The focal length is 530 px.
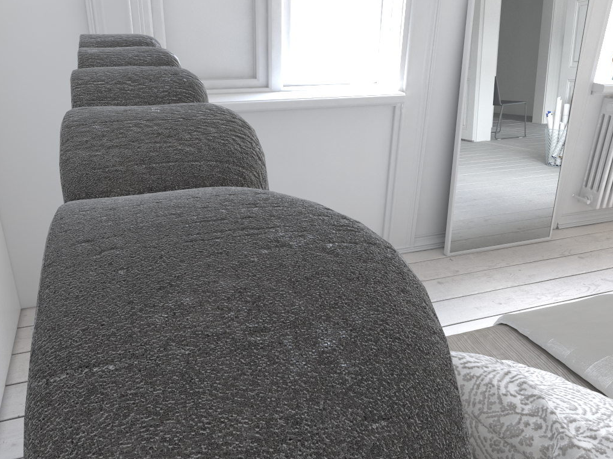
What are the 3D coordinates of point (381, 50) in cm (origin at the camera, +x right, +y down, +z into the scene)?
(34, -80, 238)

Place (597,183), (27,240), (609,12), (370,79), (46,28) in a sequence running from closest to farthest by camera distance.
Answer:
(46,28), (27,240), (370,79), (609,12), (597,183)

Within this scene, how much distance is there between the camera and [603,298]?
135 centimetres

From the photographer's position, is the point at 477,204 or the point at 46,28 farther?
the point at 477,204

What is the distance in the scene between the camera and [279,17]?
2.16 m

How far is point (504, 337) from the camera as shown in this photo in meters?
1.20

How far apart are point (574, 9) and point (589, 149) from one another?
2.64 ft

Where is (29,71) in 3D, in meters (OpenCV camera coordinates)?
(-0.97, -0.55, 1.87)

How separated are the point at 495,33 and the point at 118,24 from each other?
1.60 metres

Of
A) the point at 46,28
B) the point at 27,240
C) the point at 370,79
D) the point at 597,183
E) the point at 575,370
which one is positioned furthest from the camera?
the point at 597,183

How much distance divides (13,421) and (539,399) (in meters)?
1.56

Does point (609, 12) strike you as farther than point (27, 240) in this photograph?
Yes

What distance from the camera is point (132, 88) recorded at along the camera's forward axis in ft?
1.32

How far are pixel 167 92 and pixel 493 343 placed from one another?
999mm

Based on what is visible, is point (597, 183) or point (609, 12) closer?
point (609, 12)

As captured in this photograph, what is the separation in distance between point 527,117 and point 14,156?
2.27 meters

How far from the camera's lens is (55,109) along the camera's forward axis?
76.6 inches

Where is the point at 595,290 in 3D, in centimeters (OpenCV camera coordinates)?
(132, 28, 245)

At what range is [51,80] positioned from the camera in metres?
1.90

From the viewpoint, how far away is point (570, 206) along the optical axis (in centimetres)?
308

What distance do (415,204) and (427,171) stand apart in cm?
17

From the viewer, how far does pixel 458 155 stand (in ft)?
8.34

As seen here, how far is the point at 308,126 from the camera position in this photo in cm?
232
